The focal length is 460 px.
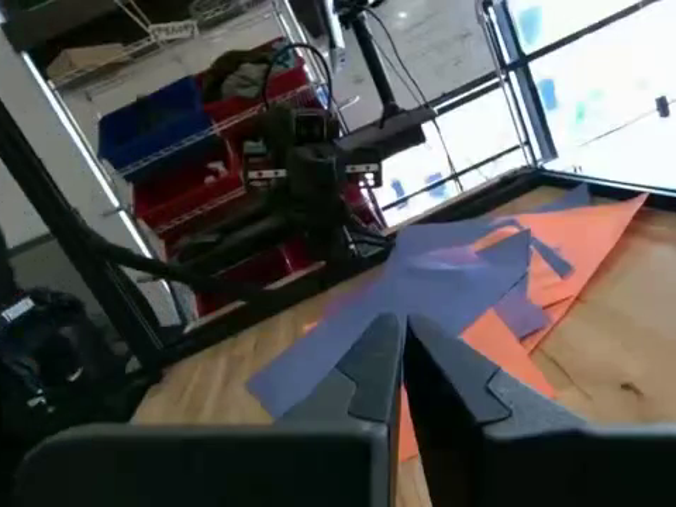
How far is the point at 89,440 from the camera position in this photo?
35 millimetres

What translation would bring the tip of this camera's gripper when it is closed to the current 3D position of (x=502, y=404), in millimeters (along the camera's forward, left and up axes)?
(-47, -6, -2)

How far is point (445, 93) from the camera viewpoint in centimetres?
321.7

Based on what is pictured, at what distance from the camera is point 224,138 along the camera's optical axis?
2.437 meters

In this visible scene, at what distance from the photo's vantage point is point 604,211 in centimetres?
53.9

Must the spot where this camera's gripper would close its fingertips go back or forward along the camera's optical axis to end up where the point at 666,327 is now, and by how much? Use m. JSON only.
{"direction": "forward", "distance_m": 0.225}

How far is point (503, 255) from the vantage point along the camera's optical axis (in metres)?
0.575

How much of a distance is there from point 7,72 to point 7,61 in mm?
64

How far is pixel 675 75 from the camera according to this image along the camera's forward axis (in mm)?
2803

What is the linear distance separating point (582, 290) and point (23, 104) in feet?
9.884

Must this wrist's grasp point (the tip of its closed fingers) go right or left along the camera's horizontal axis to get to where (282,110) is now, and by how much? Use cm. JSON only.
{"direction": "left", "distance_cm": 9.4}

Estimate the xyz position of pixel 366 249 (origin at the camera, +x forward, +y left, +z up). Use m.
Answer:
(0.797, -0.052, 0.006)

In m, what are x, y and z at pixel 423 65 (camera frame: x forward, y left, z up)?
(3.181, -0.603, 1.322)

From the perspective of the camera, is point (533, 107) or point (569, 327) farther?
point (533, 107)

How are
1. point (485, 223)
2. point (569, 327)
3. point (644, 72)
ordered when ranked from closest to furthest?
point (569, 327)
point (485, 223)
point (644, 72)

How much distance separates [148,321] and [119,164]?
77.54 inches

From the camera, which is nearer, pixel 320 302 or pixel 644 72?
pixel 320 302

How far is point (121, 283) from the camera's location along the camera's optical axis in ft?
2.526

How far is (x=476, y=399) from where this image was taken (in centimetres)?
6.3

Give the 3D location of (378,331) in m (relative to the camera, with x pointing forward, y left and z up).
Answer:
(0.089, -0.008, -0.015)

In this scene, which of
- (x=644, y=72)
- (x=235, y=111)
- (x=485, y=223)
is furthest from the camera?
(x=644, y=72)

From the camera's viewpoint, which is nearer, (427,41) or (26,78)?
(26,78)

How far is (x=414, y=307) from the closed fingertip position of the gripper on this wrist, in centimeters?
45.9

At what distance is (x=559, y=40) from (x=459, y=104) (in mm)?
761

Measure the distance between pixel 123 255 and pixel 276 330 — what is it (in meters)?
0.279

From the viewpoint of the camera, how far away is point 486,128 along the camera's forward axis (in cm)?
326.1

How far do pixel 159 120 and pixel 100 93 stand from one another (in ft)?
1.456
